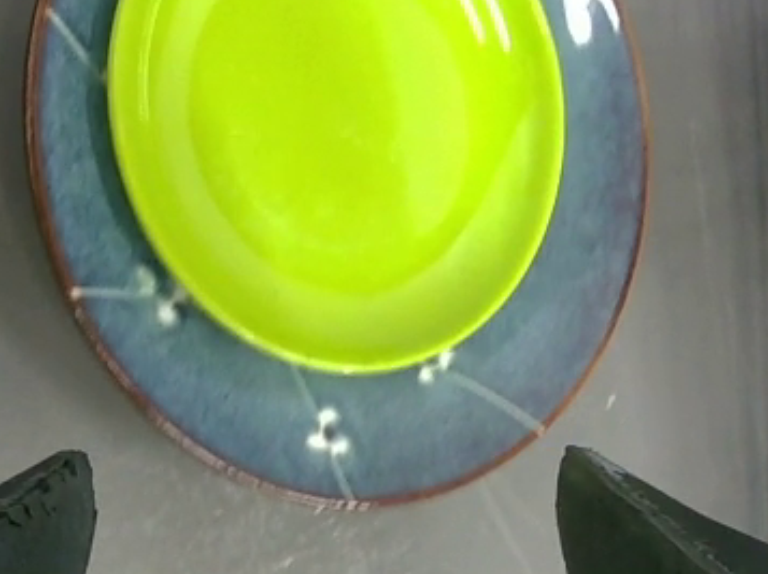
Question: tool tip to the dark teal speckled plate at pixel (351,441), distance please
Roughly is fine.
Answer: approximately 11 cm

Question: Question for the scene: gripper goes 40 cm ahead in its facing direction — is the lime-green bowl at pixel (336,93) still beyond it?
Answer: no

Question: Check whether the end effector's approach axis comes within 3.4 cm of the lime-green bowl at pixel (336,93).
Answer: yes

